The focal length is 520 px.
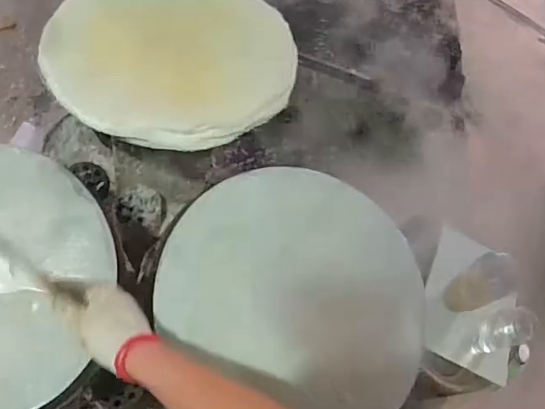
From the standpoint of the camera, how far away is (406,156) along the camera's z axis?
73.81 inches

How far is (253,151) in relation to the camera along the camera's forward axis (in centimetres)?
179.7

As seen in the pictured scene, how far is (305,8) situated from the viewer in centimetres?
197.3

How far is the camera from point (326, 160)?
1.847 meters

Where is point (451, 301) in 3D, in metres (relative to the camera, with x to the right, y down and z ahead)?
(0.429, 0.203, 1.137)

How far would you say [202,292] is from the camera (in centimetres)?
64.7

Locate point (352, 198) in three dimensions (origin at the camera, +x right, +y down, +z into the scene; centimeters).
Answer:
(12.2, -1.1, 76.4)

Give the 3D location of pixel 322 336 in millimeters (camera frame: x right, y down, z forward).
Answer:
(71, 167, 660)

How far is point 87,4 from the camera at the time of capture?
2.542 ft

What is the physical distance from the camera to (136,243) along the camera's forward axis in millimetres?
995

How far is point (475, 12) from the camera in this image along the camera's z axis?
2566 millimetres

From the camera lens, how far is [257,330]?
64.0 centimetres
